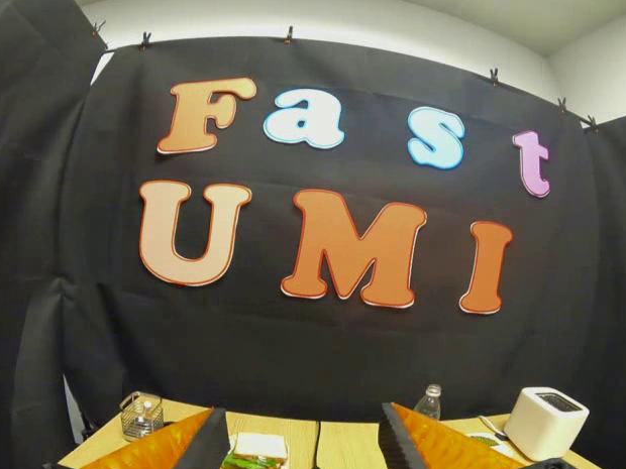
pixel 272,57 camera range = 35 inches
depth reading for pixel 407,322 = 30 inches
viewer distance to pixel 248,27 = 37 inches
